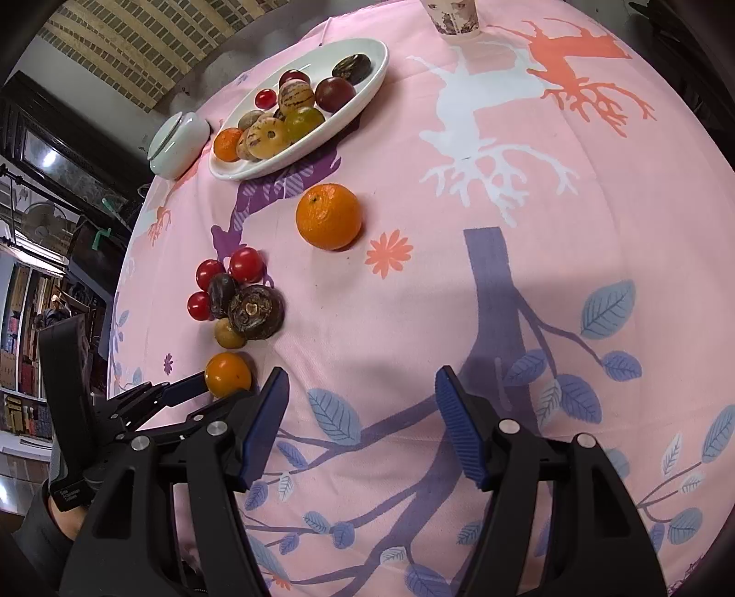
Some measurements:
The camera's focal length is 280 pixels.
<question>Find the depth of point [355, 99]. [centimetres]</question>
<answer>19.5 centimetres</answer>
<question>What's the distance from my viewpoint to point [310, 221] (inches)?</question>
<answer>7.0 inches</answer>
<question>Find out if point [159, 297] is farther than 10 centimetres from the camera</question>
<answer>Yep</answer>
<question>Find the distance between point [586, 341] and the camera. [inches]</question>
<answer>4.6 inches</answer>
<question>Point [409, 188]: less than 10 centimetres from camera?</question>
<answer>Nope</answer>
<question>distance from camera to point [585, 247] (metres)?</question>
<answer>0.125 metres</answer>
